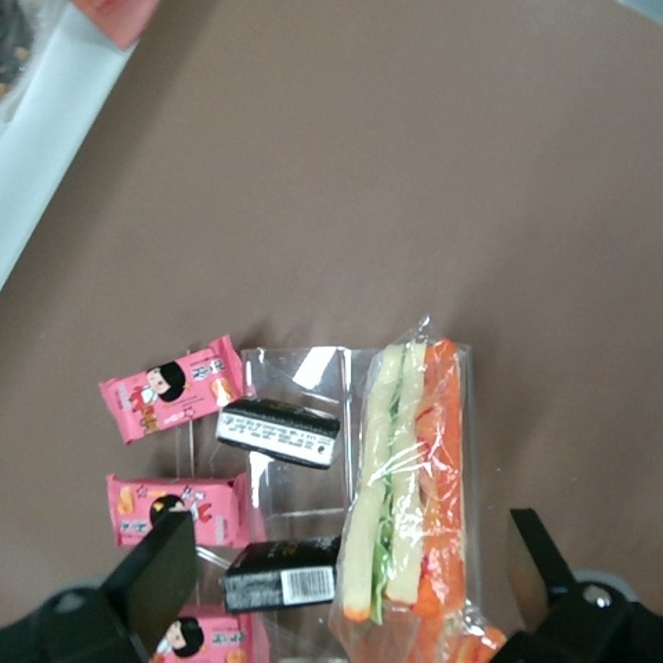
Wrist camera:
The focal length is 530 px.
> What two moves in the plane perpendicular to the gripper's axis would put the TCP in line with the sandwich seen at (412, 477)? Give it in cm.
Right: 2.0 cm / down: 2.6 cm.
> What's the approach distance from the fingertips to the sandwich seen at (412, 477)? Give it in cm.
8.9 cm.
